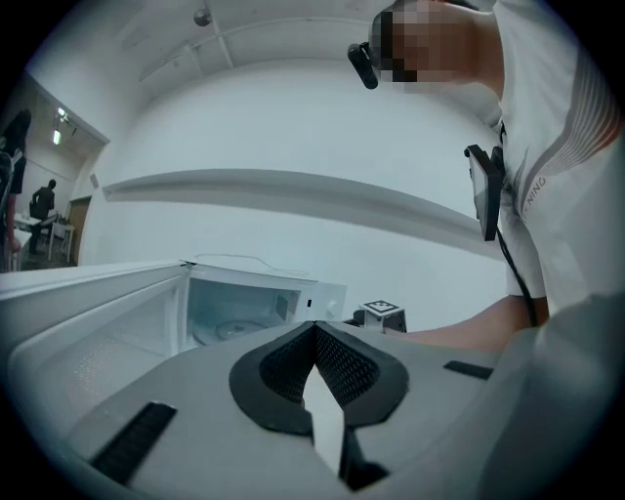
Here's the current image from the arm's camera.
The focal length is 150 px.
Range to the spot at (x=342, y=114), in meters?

Around 0.71 m.

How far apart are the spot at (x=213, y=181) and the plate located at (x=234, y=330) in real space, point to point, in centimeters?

Around 92 cm.

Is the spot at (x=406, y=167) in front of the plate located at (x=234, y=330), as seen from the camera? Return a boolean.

False

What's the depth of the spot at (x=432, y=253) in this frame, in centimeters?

Around 75 cm.

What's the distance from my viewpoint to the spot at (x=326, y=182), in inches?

Around 27 in.

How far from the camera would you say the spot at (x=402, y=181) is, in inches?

Around 25 in.

